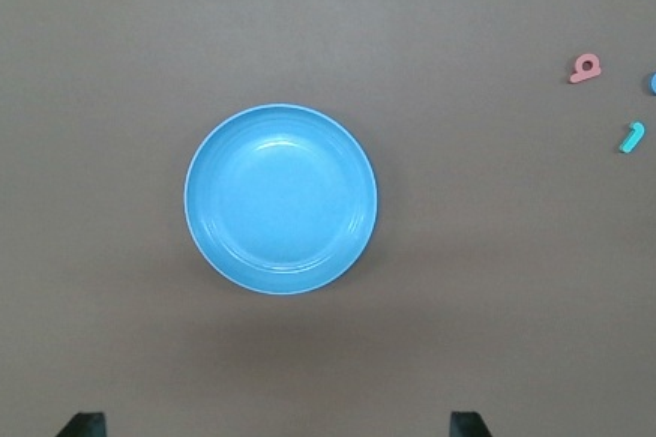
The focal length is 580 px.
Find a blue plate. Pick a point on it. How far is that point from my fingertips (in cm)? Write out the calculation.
Where the fingertips would meet: at (280, 424), depth ~ 16.4 cm
Blue plate: at (279, 182), depth ~ 61.1 cm
Ahead = object depth - fingertip depth = 61.1 - 16.4 = 44.7 cm
Right of the fingertips ~ -2.8 cm
Down from the fingertips ~ -8.6 cm
Distance = sqrt(ahead**2 + right**2 + down**2) = sqrt(44.7**2 + (-2.8)**2 + (-8.6)**2) = 45.6 cm
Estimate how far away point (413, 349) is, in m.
0.645
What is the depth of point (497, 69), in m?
0.598
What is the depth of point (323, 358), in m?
0.647
